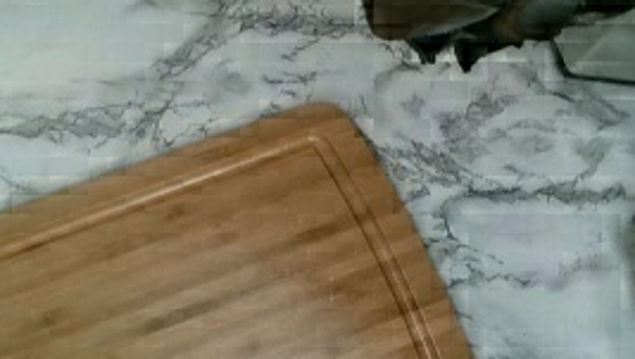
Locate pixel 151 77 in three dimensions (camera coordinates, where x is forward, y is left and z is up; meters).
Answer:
(0.421, 0.095, 0.059)

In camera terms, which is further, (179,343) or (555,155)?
(555,155)

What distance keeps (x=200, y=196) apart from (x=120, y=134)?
0.066m

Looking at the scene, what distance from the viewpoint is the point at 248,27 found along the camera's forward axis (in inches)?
16.81

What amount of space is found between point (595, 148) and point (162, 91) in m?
0.246

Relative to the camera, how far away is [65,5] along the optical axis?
430 millimetres

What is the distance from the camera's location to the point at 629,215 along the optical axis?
40.5 cm

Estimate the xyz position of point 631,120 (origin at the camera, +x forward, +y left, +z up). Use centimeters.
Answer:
(41.5, -17.7, 3.3)

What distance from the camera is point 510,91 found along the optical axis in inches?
16.48

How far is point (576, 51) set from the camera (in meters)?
0.389

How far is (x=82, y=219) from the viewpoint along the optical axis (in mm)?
388

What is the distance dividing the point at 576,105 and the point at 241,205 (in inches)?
7.76

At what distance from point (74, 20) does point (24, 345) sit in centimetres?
18.5

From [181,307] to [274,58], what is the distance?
0.494 feet

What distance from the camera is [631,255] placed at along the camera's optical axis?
401 millimetres

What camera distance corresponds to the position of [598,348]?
391mm

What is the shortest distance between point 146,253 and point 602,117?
0.863 ft

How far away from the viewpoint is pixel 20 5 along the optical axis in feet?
1.410

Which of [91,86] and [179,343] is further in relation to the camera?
[91,86]

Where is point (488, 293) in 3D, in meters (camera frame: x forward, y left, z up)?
(0.397, -0.093, -0.062)

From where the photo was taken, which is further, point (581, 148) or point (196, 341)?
point (581, 148)
